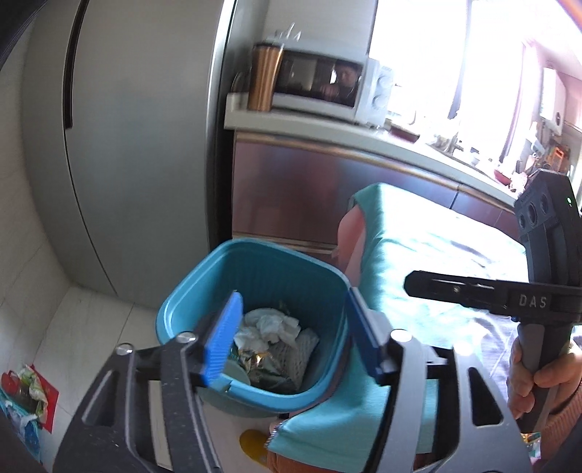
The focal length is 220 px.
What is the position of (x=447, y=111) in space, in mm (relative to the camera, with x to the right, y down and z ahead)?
(978, -784, 993)

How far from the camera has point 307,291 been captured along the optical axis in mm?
311

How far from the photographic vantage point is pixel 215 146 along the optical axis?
0.49 m

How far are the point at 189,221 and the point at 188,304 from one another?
0.36m

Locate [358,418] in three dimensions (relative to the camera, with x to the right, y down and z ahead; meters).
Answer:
(0.044, 0.122, 0.108)

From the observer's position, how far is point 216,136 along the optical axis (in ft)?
1.59

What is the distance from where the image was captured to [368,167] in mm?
563

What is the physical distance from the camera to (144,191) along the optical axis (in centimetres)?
48.5

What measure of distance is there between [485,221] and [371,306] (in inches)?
33.66

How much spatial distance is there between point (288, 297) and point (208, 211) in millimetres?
341

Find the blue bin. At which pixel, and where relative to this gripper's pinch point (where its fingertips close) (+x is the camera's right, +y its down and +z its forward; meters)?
(182,302), offset (-0.125, 0.042, 0.095)

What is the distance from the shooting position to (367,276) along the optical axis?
0.24 meters

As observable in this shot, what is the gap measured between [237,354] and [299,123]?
1.629 ft

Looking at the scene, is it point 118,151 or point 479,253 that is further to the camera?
point 118,151

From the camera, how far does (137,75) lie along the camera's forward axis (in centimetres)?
31.1

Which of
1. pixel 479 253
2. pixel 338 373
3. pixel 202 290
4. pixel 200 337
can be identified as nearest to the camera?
pixel 200 337

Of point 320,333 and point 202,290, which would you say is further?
point 320,333

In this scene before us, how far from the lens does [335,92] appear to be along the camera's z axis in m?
0.60
